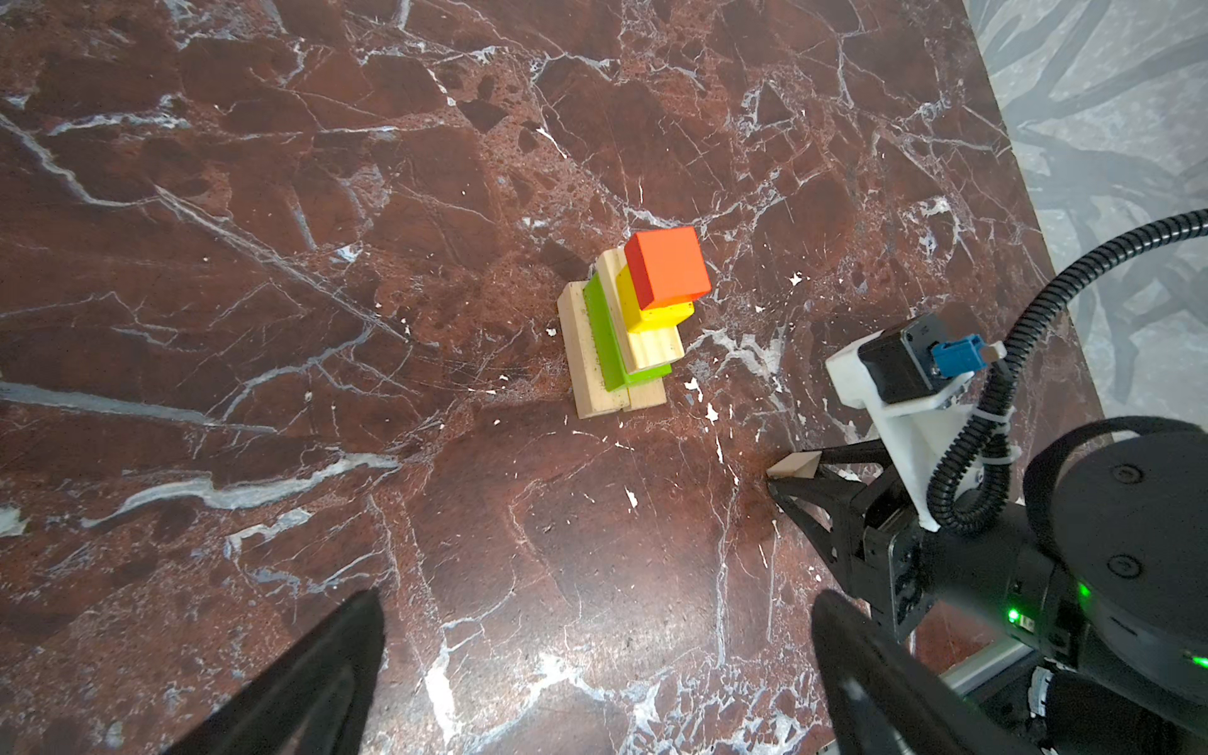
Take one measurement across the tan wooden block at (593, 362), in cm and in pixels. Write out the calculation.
True size ~ 7.7 cm
Opposite edges: (575, 281), (605, 413)
Size in pixels = sqrt((605 - 575)**2 + (413 - 281)**2) = 135 px
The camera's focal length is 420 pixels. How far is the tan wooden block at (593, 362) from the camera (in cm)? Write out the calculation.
Depth = focal length * true size / size in pixels = 420 * 7.7 / 135 = 24.0 cm
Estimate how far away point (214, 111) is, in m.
0.24
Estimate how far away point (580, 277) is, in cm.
29.2
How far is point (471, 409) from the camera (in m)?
0.25
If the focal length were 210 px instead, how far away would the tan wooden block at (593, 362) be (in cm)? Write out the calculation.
Depth = focal length * true size / size in pixels = 210 * 7.7 / 135 = 12.0 cm
